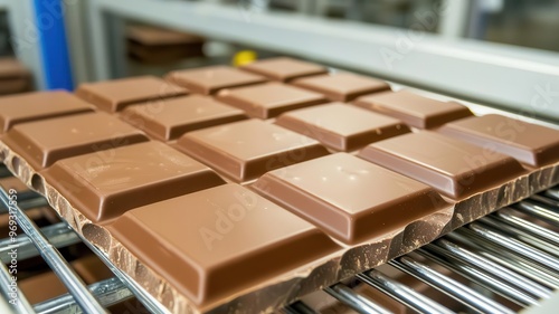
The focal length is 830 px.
distance from the chocolate segment located at (218, 240) to the stainless steel rod located at (448, 286) is roughly 4.3 cm
Judging by eye, the stainless steel rod located at (448, 286) is 15.1 cm from the camera.
